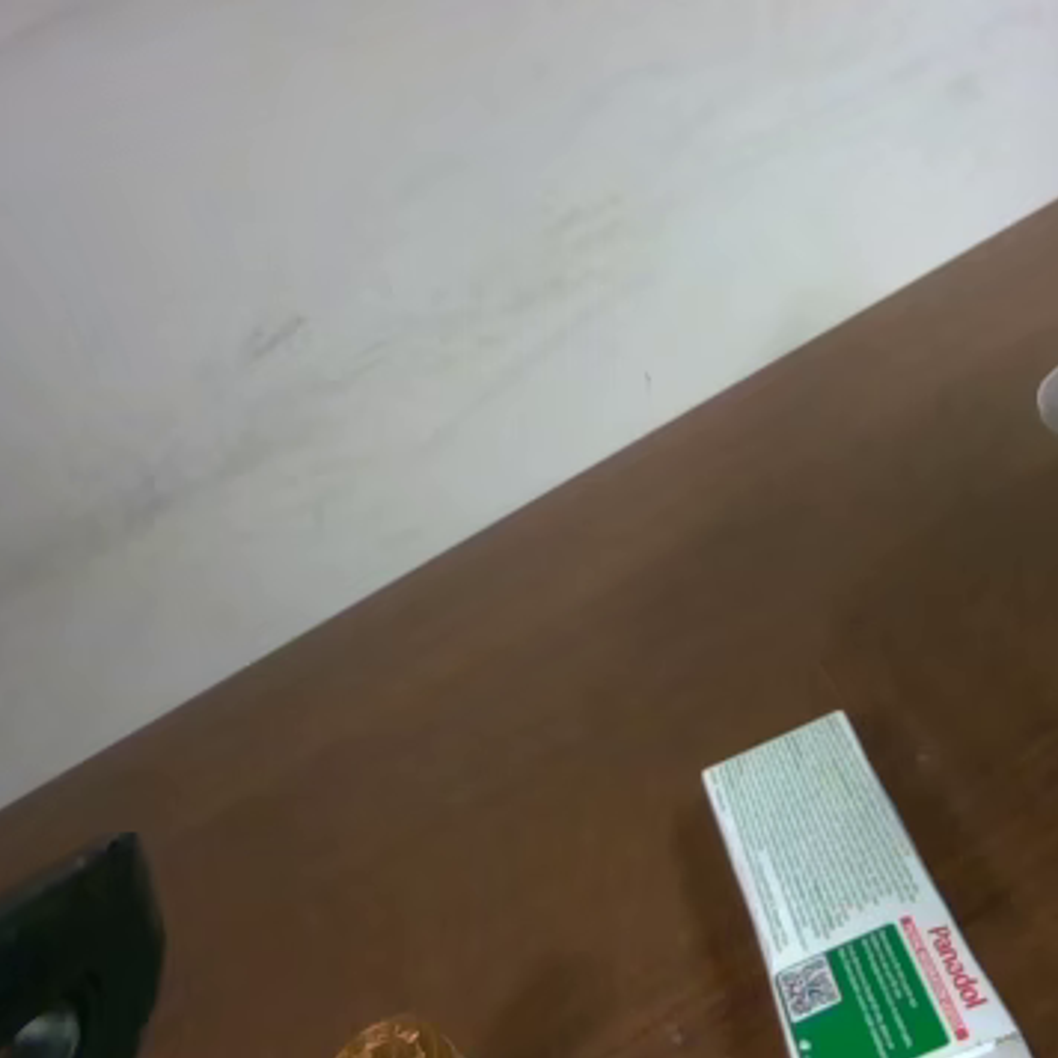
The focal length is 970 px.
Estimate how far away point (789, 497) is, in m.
0.495
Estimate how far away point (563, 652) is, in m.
0.474
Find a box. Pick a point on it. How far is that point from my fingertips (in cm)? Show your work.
Where the fingertips would meet: at (625, 879), depth ≈ 9.5 cm
Box: at (884, 991), depth ≈ 22.9 cm
Forward = object depth − fingertip depth = 22.9 − 9.5 = 13.4 cm
Right of the fingertips ≈ 6.0 cm
Down from the fingertips ≈ 7.5 cm
Straight-line distance = √(forward² + right² + down²) = √(13.4² + 6.0² + 7.5²) = 16.5 cm
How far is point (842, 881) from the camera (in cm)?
26.0
